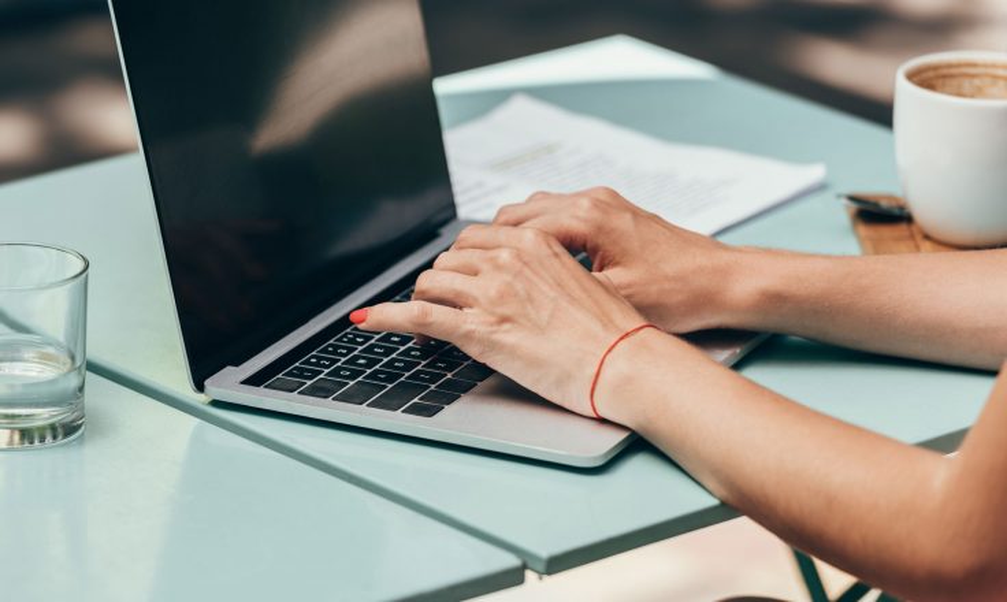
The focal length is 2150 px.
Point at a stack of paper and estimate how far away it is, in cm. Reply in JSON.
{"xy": [615, 163], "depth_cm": 166.4}
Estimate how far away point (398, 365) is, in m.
1.296
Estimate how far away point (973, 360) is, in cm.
132.9
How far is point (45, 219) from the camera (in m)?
1.563
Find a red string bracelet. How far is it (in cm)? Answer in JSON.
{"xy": [606, 356], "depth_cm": 124.4}
